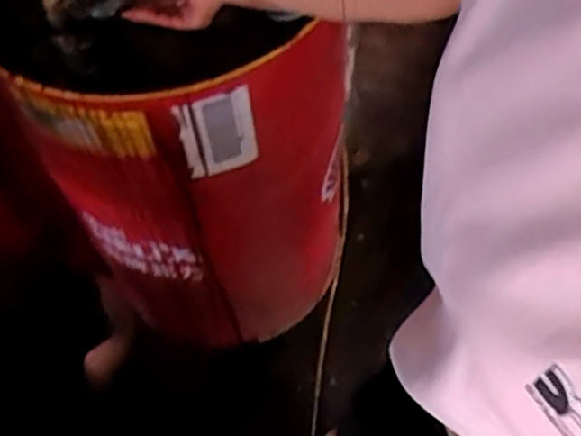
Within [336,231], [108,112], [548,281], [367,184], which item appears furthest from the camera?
[367,184]

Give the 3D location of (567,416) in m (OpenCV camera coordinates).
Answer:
(0.090, 0.065, 0.211)

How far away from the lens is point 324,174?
1145mm

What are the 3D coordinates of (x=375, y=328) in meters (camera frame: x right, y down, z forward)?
(0.193, 0.252, 1.464)

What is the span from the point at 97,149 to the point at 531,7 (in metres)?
0.71

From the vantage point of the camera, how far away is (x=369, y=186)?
1.59 metres

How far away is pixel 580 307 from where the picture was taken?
196mm

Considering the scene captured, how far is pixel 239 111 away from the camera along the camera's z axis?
2.720ft

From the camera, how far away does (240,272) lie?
1206mm

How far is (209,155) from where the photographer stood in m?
0.87

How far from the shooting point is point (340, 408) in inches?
53.65

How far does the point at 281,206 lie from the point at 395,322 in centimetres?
50.3

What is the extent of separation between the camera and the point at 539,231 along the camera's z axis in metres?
0.22

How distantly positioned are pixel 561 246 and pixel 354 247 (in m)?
1.35

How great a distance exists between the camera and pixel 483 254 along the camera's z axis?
0.25m

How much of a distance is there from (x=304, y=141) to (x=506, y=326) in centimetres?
83.5

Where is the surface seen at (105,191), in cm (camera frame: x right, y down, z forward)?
(-27.2, -3.9, 93.0)

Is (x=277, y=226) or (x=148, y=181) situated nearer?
(x=148, y=181)

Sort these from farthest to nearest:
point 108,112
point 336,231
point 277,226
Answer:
point 336,231 → point 277,226 → point 108,112

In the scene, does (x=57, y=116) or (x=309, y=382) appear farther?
(x=309, y=382)

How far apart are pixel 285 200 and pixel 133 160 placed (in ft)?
1.05

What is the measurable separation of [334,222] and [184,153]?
54.6 centimetres

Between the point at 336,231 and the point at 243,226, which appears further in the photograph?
the point at 336,231
